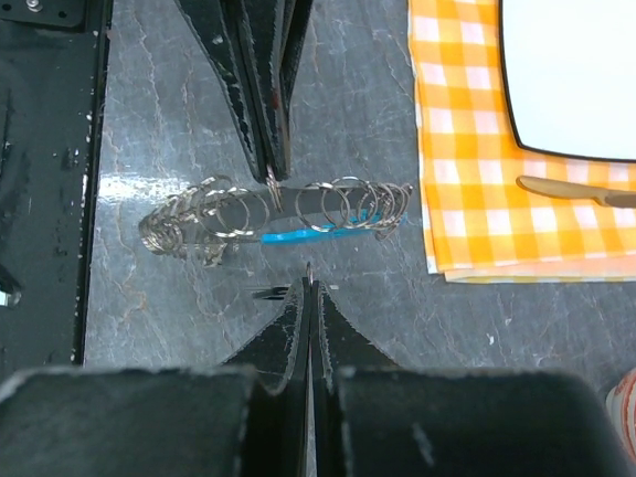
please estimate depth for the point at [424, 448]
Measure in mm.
31 millimetres
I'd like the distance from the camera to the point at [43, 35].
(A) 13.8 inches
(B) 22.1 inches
A
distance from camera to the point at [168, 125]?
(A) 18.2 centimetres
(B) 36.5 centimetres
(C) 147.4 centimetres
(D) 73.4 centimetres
B
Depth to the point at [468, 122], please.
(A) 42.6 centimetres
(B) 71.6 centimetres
A
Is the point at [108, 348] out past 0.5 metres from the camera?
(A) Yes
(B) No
B
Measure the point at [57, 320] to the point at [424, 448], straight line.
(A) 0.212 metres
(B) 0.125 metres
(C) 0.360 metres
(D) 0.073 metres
C
